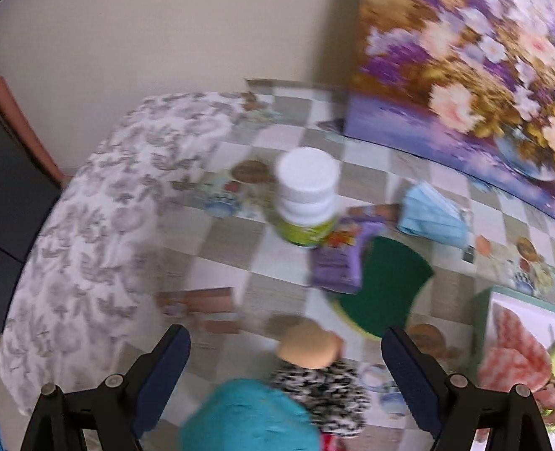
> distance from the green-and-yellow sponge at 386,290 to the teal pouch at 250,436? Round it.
Approximately 17 centimeters.
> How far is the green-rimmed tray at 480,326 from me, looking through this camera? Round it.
Approximately 20 centimeters.
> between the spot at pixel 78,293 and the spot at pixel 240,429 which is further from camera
The spot at pixel 78,293.
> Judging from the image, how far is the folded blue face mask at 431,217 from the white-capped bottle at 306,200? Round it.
Approximately 16 centimeters.
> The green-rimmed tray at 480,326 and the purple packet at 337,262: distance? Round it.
Approximately 18 centimeters.
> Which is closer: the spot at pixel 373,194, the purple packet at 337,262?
The purple packet at 337,262.
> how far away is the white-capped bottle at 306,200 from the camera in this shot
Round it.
Approximately 20 centimeters.
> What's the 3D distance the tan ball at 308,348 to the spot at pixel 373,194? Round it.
Approximately 21 centimeters.
